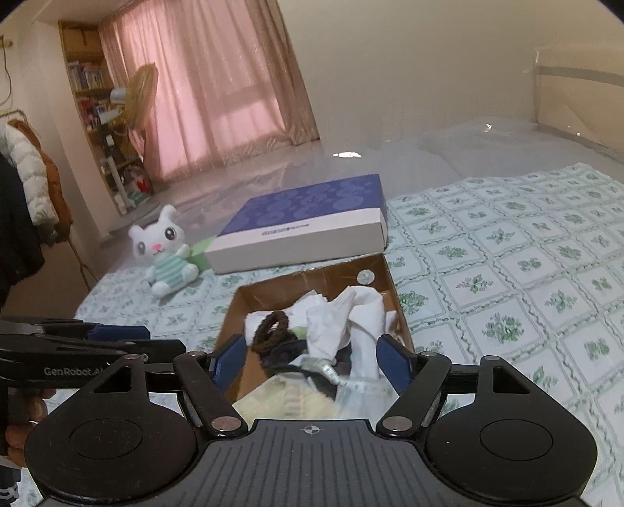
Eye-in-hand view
Input: Of the spot at (134, 119) and the spot at (415, 345), which lies nearer to the camera?
Output: The spot at (415, 345)
Input: Work out whether the spot at (525, 241) or the spot at (460, 337) is the more distant one.
Output: The spot at (525, 241)
Input: what is distance between the spot at (125, 395) and the spot at (415, 345)
In centimeters, please.
Output: 31.0 cm
Input: From this vantage point, how far off is the spot at (125, 395), in centimeters?
Output: 6.4 cm
Input: Estimate how far from the lens the spot at (155, 155) is. In centimeters, please.
Output: 193.3 cm
Input: Let me know the depth of the spot at (225, 131). In centimeters, please.
Output: 187.5 cm
Input: Roughly how far is the spot at (225, 131) from the spot at (134, 119) in the actual scene, in centimeters?
Output: 69.1 cm
Input: What is the Euclidean distance between the spot at (460, 337) and the spot at (155, 155), in centimeters?
Output: 234.7 cm
